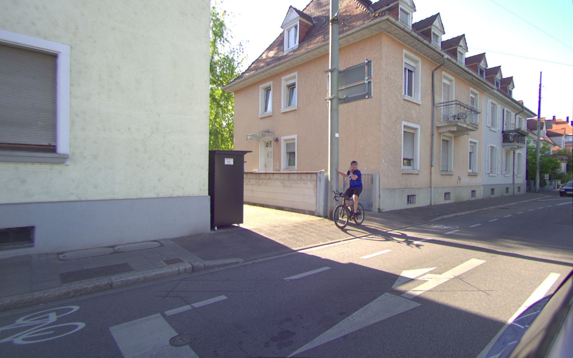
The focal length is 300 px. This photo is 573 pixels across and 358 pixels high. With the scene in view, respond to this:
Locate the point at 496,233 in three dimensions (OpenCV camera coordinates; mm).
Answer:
(5846, 1518, 8104)

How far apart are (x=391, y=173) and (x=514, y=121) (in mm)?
19762

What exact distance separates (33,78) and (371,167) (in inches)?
432

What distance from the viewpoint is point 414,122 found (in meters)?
13.9

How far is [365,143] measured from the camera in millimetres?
12696

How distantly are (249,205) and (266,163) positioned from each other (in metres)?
6.28

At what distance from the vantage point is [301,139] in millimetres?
15709

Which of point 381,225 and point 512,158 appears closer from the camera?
point 381,225

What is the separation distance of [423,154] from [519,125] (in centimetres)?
1835

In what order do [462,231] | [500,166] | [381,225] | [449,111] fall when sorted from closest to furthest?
[462,231] < [381,225] < [449,111] < [500,166]

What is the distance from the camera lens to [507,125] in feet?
76.7

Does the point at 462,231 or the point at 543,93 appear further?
the point at 543,93

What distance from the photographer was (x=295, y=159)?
1597 cm

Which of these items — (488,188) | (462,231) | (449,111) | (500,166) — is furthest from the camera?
(500,166)

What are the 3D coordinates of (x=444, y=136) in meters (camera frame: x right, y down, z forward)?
(8.79, -2.04, 16.12)

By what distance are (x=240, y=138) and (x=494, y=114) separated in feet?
62.3

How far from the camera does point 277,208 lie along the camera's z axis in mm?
11483

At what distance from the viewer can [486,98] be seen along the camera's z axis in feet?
66.7

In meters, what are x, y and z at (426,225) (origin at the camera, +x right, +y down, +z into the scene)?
(4.60, 1.53, 9.51)

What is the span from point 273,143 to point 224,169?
10.3 m

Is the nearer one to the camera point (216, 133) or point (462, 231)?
point (462, 231)

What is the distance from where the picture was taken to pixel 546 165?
102 feet

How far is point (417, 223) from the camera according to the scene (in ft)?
32.4
